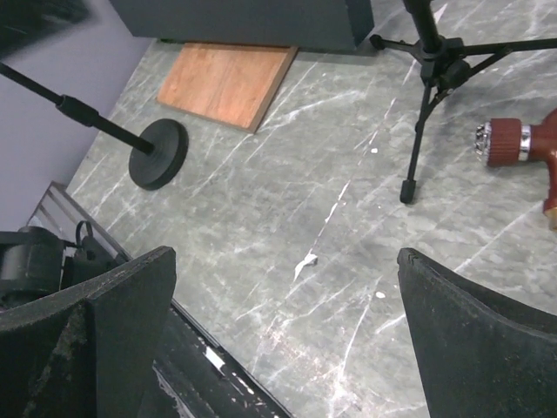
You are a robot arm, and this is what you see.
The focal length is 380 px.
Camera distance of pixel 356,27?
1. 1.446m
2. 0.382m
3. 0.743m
2.
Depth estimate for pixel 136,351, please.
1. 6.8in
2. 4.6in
2.
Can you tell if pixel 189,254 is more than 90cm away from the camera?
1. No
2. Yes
1.
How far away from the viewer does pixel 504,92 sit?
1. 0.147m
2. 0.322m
2.
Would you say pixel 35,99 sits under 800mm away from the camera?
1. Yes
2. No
1.
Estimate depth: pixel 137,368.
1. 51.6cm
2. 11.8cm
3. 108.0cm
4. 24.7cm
2.
